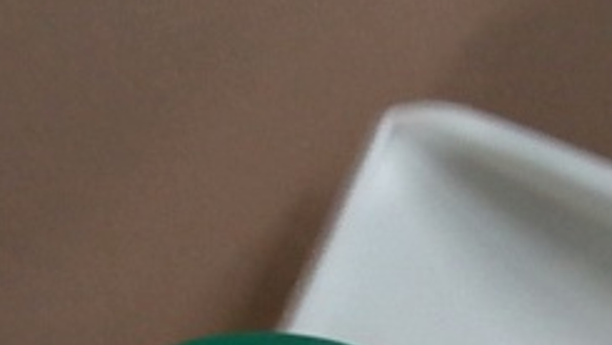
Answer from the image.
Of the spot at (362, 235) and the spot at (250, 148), the spot at (250, 148) is lower.
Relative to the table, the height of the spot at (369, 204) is 8.8 cm.
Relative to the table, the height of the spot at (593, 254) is 8.6 cm.
